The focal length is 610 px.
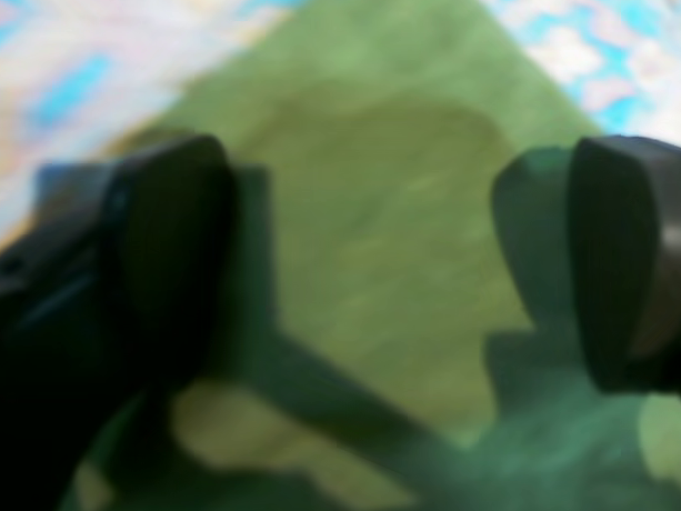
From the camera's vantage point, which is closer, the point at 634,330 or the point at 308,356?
the point at 634,330

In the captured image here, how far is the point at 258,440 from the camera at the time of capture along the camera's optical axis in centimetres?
12.8

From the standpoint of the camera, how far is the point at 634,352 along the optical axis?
80 mm

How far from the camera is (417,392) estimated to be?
13.2 cm

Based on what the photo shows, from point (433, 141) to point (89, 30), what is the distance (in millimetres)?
72

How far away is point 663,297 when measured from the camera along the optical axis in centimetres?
7.4

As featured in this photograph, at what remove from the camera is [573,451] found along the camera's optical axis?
0.138 m

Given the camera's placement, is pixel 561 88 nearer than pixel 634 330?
No

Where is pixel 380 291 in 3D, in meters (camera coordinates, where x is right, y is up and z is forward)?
(0.009, -0.008, 0.130)

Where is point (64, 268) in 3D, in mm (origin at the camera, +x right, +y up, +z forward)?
(-32, -1, 77)

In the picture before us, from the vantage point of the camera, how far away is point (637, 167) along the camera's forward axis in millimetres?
78

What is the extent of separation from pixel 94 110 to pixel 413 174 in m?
0.064

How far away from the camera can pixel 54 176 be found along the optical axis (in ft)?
0.394

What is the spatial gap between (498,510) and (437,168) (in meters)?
0.078

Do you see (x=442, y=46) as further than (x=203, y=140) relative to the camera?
Yes

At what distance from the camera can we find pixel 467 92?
133 mm

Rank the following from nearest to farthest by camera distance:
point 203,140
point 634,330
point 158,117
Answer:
point 634,330 → point 203,140 → point 158,117

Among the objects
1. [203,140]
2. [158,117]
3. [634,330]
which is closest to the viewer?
[634,330]

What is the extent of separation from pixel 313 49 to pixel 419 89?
0.024 metres

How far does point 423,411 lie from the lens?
132mm

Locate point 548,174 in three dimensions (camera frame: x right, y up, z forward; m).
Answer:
(0.049, 0.019, 0.136)

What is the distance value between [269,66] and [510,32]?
0.056m
